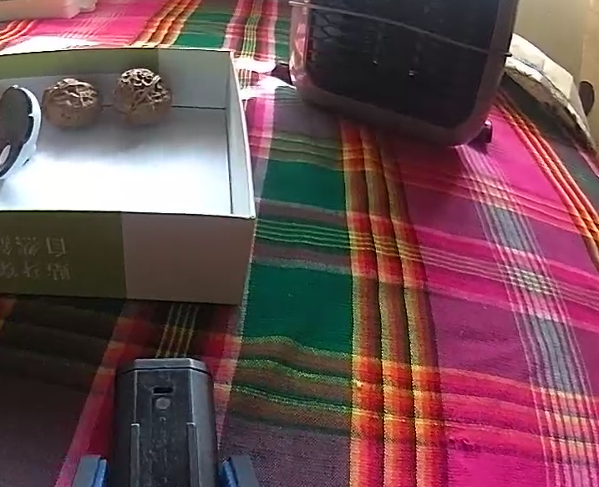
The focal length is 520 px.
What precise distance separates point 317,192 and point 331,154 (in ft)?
0.13

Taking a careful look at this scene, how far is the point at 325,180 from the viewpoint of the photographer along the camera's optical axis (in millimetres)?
238

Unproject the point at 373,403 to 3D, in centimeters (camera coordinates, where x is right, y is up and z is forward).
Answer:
(2.3, -4.6, 14.8)

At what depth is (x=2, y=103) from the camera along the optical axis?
0.20 m

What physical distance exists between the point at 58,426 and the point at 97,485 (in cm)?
3.7

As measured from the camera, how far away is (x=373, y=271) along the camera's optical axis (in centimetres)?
19.2

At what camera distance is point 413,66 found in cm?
25.6

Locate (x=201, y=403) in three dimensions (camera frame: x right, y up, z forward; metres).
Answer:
(-0.022, -0.037, 0.114)

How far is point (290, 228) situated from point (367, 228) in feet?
0.11

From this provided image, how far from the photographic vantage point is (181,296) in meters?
0.16

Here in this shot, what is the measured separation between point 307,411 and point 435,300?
73 millimetres

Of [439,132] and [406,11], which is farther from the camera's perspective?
[439,132]

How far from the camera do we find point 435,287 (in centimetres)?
19.4

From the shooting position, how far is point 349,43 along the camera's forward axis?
258mm

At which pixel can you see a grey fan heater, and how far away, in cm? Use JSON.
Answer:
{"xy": [404, 16], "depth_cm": 24.3}

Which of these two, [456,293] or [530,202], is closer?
[456,293]

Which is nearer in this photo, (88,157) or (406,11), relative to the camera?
(88,157)

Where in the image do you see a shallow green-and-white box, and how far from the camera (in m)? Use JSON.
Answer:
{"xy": [187, 258], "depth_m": 0.150}

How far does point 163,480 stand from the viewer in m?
0.10
